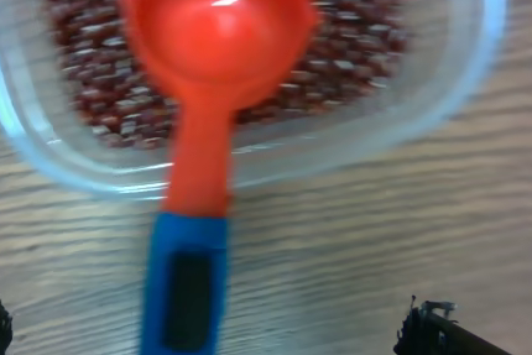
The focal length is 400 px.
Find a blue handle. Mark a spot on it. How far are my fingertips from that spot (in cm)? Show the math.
Where the fingertips would meet: at (207, 327), depth: about 9.5 cm
Blue handle: at (188, 257), depth: about 11.4 cm
Forward = object depth - fingertip depth = 11.4 - 9.5 = 1.9 cm
Right of the fingertips: about -0.5 cm
Down from the fingertips: about -1.3 cm
Total distance = sqrt(forward^2 + right^2 + down^2) = sqrt(1.9^2 + (-0.5)^2 + (-1.3)^2) = 2.4 cm
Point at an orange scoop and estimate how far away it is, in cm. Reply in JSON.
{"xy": [220, 16], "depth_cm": 16.2}
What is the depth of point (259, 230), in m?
0.20
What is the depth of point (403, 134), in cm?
12.5
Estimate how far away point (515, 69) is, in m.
0.19
